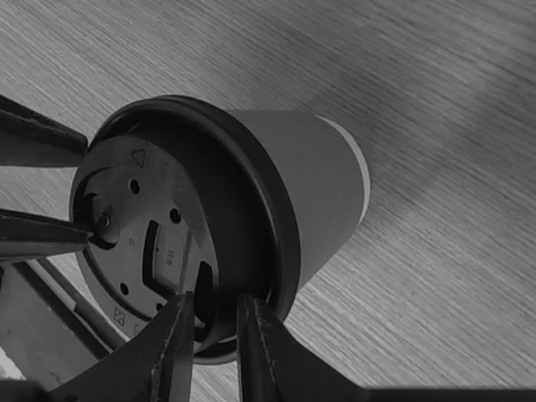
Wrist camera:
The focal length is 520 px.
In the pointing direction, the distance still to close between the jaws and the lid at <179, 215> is 2.1 cm.
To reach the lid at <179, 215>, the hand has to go left.
